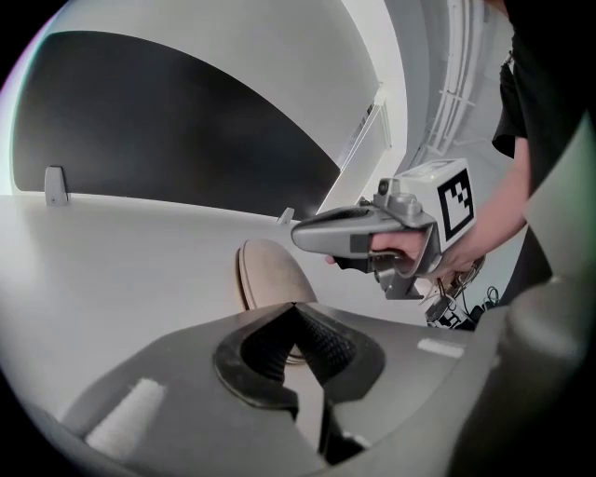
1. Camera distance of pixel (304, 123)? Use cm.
46.5
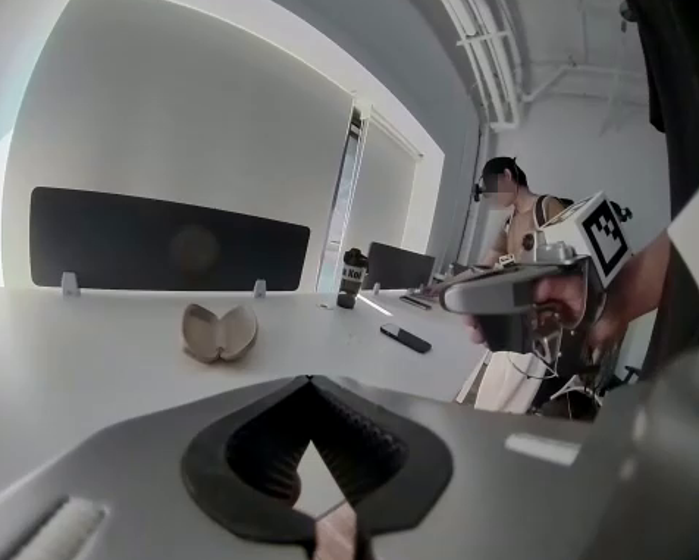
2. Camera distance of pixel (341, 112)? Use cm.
94.1
